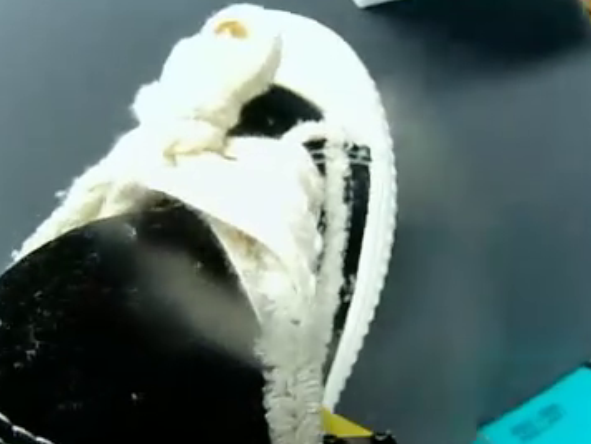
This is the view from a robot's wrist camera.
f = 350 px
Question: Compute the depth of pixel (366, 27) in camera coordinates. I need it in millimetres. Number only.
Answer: 209

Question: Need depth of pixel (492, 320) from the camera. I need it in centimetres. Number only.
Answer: 21.1

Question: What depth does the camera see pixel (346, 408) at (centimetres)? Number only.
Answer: 20.2

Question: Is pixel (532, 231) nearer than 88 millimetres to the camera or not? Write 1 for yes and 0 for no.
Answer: 0

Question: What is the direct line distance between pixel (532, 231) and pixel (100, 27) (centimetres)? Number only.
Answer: 34.1

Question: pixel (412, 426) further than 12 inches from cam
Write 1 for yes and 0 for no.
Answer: 0

